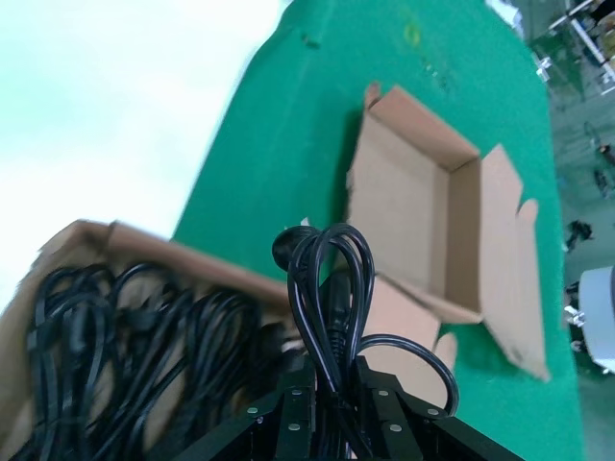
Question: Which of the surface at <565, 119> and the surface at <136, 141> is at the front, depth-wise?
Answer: The surface at <136, 141>

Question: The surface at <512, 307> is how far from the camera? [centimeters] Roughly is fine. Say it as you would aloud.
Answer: Fifty-four centimetres

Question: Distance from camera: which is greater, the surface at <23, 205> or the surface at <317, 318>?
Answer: The surface at <23, 205>

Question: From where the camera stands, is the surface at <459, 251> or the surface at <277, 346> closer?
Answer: The surface at <277, 346>

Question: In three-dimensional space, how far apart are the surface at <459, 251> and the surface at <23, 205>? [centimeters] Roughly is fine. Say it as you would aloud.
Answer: Forty-seven centimetres

